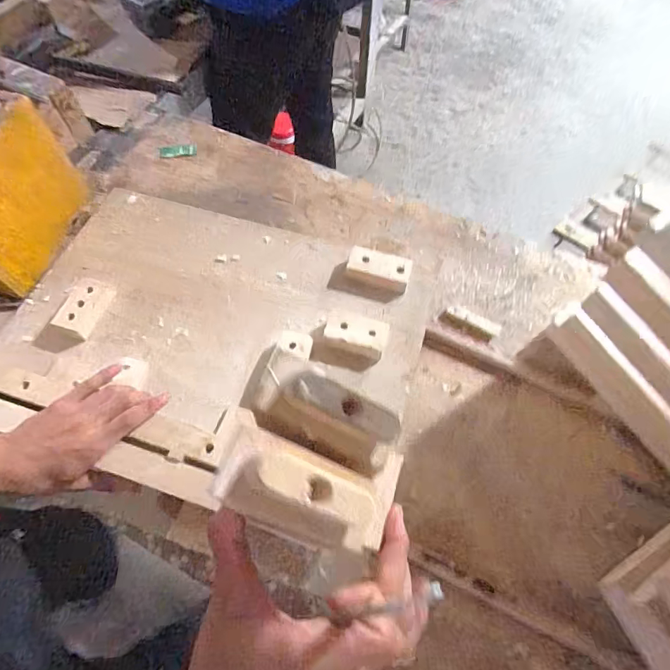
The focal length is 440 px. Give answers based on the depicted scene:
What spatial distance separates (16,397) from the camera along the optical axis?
453mm

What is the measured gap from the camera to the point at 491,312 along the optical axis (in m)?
0.602

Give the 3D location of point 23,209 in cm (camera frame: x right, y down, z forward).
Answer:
(-42.0, -16.9, 58.7)

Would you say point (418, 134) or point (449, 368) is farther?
point (418, 134)

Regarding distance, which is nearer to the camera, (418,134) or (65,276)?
(65,276)

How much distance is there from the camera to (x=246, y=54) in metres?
1.095

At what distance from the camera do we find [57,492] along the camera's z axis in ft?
1.350

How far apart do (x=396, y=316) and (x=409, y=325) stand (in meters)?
0.020

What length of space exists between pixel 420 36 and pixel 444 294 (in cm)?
246.1

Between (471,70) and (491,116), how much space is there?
0.388m

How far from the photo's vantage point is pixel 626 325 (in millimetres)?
511

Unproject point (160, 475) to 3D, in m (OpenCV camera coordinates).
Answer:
(-0.163, 0.132, 0.411)

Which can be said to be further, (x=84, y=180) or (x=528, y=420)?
(x=84, y=180)

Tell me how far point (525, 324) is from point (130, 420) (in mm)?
498

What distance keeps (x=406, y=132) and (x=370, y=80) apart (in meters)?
0.298

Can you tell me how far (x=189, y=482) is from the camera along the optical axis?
0.407 m

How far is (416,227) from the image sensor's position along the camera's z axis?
684 mm

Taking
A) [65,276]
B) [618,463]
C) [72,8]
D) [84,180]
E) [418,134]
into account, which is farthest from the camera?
[418,134]

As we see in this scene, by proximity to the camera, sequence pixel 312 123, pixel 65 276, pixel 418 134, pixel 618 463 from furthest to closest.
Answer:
pixel 418 134, pixel 312 123, pixel 65 276, pixel 618 463

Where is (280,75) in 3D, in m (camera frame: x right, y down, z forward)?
(-0.145, -0.688, 1.151)

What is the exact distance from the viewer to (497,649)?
42.4cm

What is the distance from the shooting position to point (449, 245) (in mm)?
665

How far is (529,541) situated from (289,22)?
114.7cm
